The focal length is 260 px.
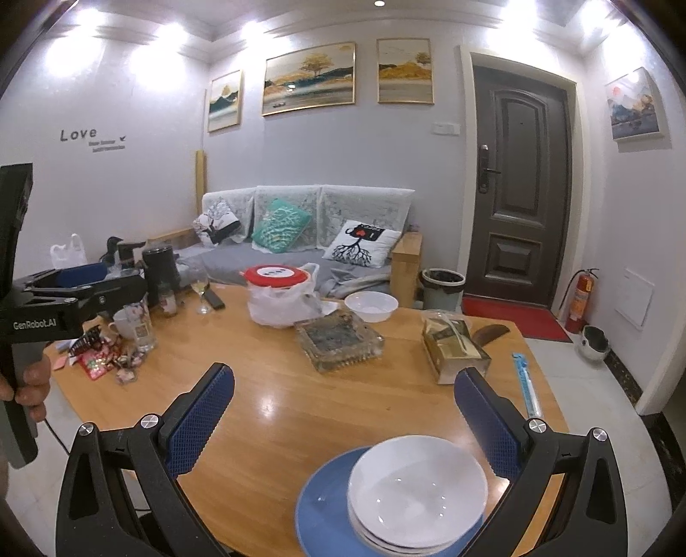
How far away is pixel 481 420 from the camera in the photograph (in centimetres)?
7.9

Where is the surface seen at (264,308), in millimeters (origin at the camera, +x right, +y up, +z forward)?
(-185, -40, 616)

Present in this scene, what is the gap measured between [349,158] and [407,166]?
1.398 ft

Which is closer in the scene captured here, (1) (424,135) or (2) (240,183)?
(1) (424,135)

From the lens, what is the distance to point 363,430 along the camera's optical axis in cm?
36.5

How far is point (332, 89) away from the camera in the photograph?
1569mm

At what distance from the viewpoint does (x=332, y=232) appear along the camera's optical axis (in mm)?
1846

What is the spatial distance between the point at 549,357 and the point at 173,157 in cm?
327.1

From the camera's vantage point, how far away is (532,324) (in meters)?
1.59

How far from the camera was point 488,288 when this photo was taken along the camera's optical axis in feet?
6.47

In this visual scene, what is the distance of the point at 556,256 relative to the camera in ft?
5.48

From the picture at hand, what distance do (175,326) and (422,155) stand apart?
1755mm

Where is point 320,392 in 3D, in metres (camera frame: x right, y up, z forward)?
(-0.038, -0.178, 0.444)

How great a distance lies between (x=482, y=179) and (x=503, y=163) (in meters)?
0.23

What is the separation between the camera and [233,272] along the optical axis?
1.46 m

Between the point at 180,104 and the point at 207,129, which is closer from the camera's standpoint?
the point at 180,104

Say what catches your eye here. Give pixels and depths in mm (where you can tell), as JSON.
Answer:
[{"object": "glass tray", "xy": [339, 341]}, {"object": "blue plate", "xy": [322, 510], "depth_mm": 219}, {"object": "tabletop", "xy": [266, 411], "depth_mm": 392}, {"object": "single white bowl", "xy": [371, 304], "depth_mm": 766}, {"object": "box", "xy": [455, 349], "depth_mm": 447}]

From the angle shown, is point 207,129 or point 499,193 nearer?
point 499,193
